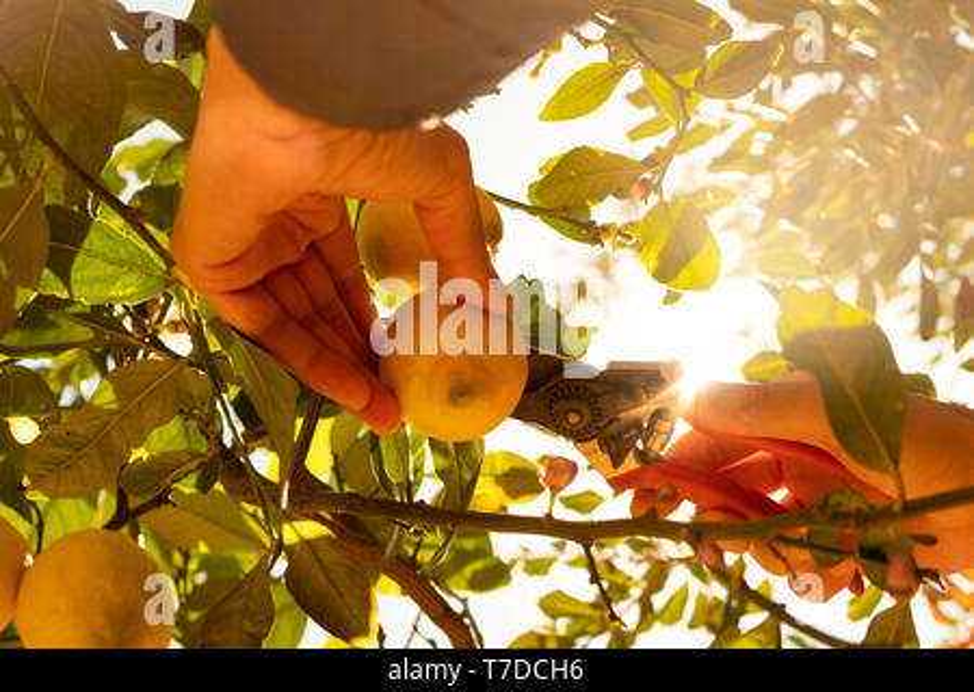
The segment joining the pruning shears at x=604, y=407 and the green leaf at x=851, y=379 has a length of 6.6 in.
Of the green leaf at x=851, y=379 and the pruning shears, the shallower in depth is the green leaf.
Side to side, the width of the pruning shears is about 2.1 in.
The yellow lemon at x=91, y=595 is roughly 2.3 in across.
